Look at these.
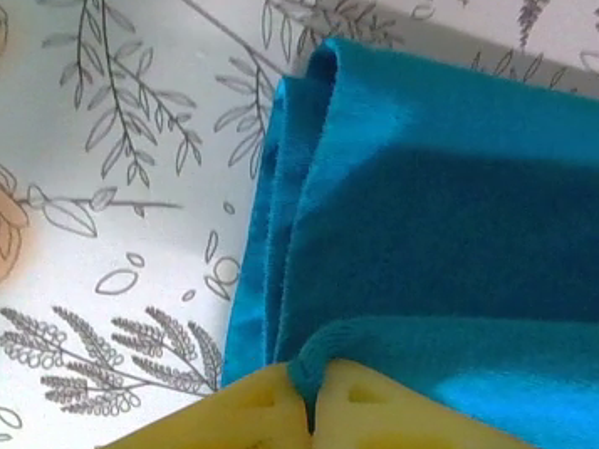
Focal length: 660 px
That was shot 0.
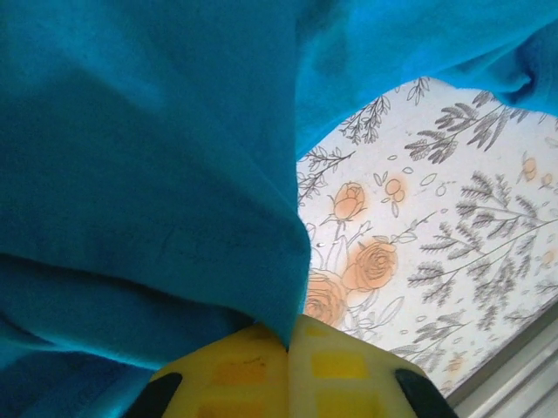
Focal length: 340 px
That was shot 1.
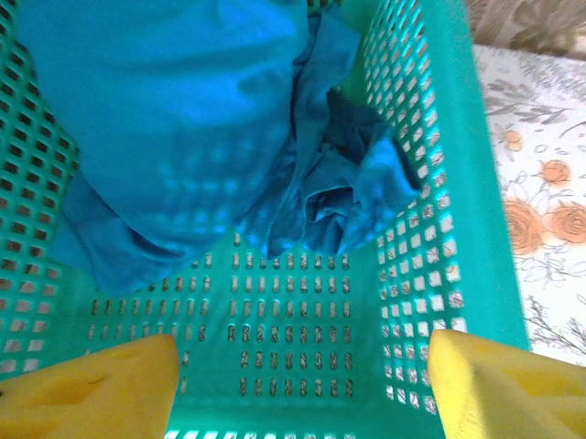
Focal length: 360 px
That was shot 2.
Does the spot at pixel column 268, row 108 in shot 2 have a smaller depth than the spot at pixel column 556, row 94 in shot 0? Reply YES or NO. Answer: NO
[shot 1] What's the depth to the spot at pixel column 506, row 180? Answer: 7.8 inches
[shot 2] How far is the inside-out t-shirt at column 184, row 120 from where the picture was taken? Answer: 7.2 inches
